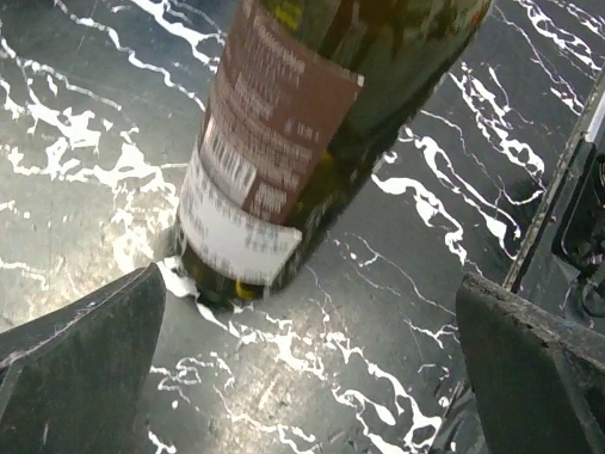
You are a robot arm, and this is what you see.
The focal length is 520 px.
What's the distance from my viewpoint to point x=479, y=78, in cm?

42 centimetres

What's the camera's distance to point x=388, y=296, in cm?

33 centimetres

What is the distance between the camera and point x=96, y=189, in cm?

28 centimetres

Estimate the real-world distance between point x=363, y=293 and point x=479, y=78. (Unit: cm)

22 centimetres

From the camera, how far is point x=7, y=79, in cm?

28 centimetres

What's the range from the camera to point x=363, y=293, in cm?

32 centimetres

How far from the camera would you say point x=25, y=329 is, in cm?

10 centimetres

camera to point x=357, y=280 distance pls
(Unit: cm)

32 centimetres

